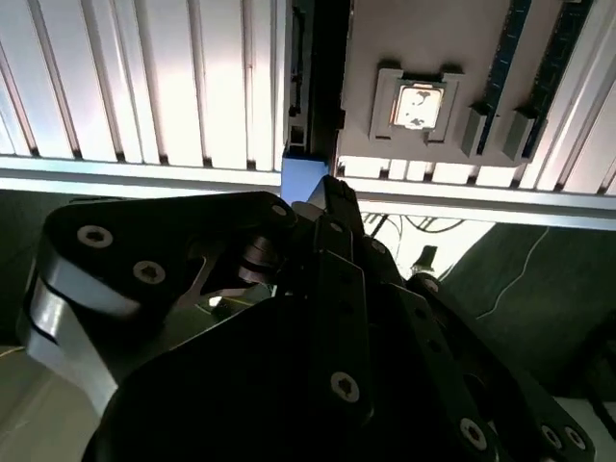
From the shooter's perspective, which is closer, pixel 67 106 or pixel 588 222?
pixel 67 106

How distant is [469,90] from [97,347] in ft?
1.001

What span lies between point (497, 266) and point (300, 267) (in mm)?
1524

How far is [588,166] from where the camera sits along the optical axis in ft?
1.082

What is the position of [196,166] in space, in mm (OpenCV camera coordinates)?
(-100, -57, 345)

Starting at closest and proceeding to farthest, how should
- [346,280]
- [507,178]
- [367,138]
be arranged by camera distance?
[346,280]
[367,138]
[507,178]

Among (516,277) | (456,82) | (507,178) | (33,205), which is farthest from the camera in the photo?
(516,277)

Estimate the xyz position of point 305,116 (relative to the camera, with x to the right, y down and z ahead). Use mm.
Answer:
(-1, -48, 161)

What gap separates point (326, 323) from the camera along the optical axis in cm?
7.7

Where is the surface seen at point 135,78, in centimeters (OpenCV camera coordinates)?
(-13.8, -12.2, 30.5)

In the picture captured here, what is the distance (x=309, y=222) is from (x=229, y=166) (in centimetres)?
23.4

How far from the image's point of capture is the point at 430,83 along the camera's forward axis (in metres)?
0.282

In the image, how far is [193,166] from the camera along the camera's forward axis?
0.345m

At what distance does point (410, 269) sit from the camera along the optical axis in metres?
1.454

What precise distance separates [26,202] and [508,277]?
71.24 inches

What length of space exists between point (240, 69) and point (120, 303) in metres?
0.270

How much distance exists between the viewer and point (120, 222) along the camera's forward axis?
0.264 feet

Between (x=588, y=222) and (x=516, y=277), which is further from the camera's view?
(x=516, y=277)

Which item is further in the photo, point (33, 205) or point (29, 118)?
point (33, 205)

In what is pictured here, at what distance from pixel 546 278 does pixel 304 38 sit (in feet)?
5.375

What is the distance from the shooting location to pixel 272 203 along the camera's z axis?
11.8 centimetres

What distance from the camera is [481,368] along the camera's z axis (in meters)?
0.099

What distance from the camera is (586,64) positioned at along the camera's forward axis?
0.939ft
